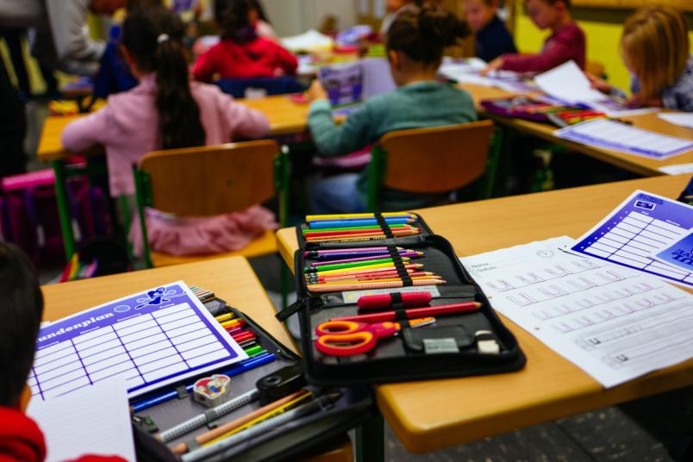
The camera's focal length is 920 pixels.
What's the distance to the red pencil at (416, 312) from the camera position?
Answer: Approx. 39.9in
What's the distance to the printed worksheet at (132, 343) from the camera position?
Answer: Approx. 42.1in
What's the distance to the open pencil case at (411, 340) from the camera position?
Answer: Approx. 37.7in
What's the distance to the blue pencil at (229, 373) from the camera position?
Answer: Approx. 40.1in
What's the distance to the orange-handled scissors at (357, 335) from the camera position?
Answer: Approx. 37.7in
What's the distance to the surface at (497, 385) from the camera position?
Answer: Approx. 36.7in
